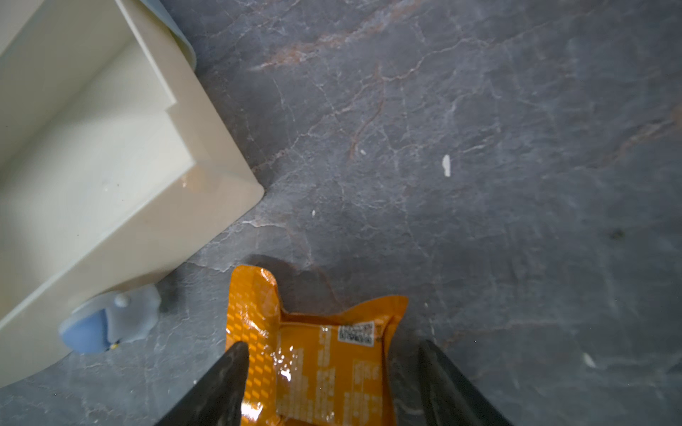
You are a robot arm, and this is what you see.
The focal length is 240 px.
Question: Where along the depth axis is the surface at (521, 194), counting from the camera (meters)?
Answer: About 0.098 meters

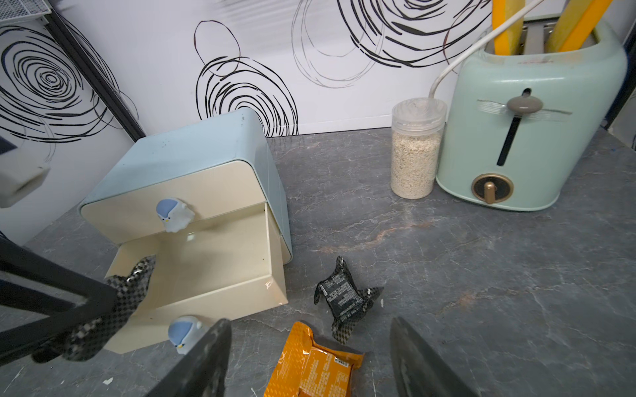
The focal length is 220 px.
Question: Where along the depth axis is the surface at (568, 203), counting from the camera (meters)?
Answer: About 0.281 meters

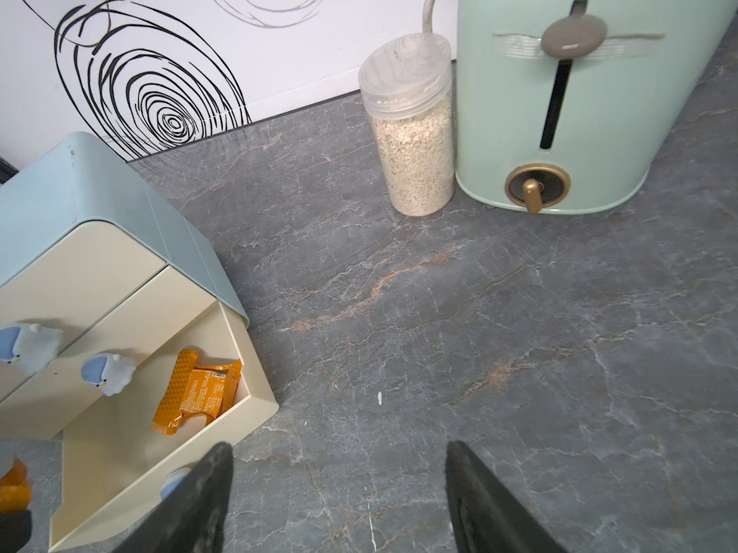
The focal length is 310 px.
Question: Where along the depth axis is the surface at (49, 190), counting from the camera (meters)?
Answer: About 0.185 meters

